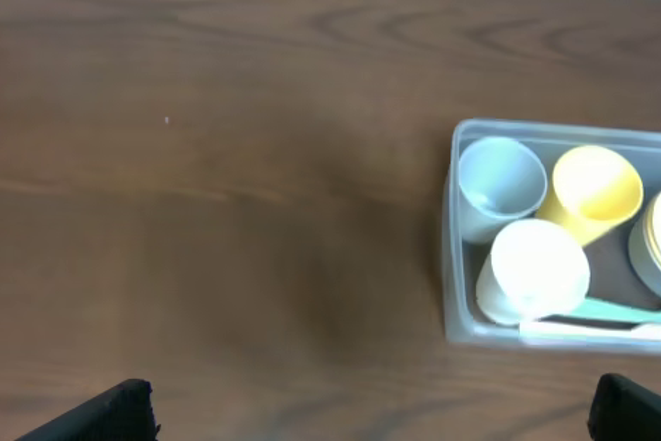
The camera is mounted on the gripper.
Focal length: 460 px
Determine how far the end effector tips are from the container at pixel (x=449, y=252).
0.290 m
